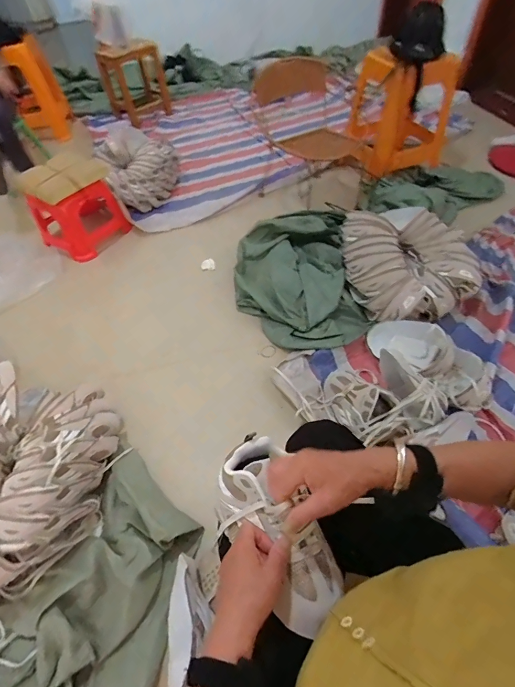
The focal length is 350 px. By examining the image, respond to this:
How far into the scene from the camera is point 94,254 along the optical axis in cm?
150.4

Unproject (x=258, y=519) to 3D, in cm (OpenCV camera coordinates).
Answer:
(0.2, 23.1, 46.2)

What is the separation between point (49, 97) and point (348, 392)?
2608 millimetres

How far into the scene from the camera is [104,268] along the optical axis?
137.5cm

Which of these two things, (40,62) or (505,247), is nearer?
(505,247)

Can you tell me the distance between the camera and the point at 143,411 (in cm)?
122.4

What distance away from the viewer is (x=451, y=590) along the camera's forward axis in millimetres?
292

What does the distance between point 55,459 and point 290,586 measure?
60.6 centimetres

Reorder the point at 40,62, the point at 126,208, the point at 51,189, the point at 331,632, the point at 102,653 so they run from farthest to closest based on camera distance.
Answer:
1. the point at 40,62
2. the point at 126,208
3. the point at 51,189
4. the point at 102,653
5. the point at 331,632

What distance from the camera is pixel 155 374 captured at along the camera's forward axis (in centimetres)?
121.4

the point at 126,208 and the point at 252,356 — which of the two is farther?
the point at 126,208

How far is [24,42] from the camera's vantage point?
2012mm

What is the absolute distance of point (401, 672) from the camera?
255mm

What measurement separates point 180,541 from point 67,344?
74.4 centimetres

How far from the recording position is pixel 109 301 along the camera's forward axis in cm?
124.6

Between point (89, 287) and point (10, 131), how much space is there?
3.074 ft

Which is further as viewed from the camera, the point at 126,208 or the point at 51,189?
the point at 126,208

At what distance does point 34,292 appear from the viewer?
1.258m

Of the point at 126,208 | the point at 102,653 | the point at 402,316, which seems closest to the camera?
the point at 102,653

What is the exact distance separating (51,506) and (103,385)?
48.9 cm

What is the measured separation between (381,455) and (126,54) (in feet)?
8.303

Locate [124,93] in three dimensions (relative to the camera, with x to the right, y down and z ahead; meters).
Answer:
(-0.787, -1.479, 2.086)

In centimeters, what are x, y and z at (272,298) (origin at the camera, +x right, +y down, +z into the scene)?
(5.0, -15.3, 118.8)
